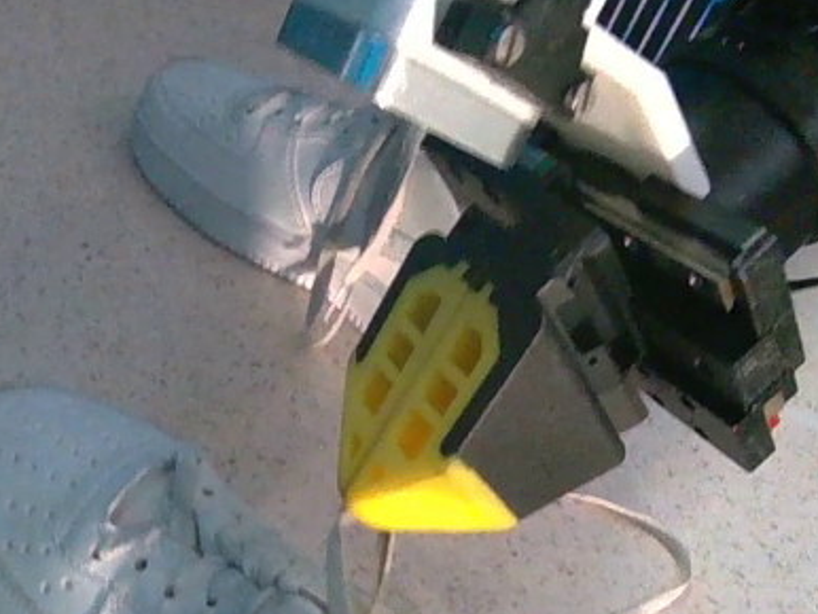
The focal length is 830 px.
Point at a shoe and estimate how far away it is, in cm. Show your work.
Position in the image: (249, 155)
Edges: (240, 254), (332, 101)
Apparent size = √((332 - 240)² + (254 - 101)²) = 179 px
True size ≈ 8.9 cm
Distance = focal length · true size / apparent size = 830 · 8.9 / 179 = 41.3 cm
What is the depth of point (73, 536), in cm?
24.2
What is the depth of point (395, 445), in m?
0.194
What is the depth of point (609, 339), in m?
0.192
